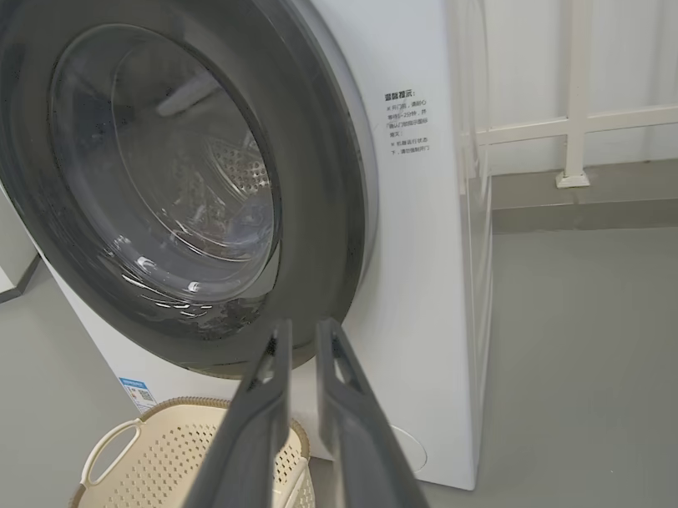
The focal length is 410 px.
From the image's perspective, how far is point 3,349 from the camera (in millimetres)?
1092

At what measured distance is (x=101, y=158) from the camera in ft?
1.546

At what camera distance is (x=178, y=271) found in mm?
503

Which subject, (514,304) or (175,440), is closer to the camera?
(175,440)

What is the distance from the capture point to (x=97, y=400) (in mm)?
808

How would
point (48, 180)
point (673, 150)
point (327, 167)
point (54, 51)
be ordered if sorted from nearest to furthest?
point (327, 167)
point (54, 51)
point (48, 180)
point (673, 150)

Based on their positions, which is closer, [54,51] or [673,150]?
[54,51]

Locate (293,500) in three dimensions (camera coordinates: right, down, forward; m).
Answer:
(-0.047, 0.257, 0.416)

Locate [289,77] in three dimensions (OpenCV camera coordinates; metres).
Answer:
(-0.033, -0.117, 0.271)

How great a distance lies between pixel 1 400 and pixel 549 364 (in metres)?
1.160

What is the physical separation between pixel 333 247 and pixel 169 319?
264 millimetres

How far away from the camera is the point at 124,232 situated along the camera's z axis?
49.7cm

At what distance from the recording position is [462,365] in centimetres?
39.7

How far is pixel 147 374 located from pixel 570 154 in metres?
1.000

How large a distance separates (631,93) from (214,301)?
1.023m

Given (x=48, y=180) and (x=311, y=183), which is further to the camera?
(x=48, y=180)

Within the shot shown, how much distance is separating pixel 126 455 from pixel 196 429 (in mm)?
100

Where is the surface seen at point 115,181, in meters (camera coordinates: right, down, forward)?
(-0.283, -0.092, 0.492)

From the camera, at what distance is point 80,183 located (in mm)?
465

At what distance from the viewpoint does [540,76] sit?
962 mm

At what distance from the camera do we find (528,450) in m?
0.552

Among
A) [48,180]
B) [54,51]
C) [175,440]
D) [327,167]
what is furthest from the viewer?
[175,440]

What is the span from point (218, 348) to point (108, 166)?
265 millimetres
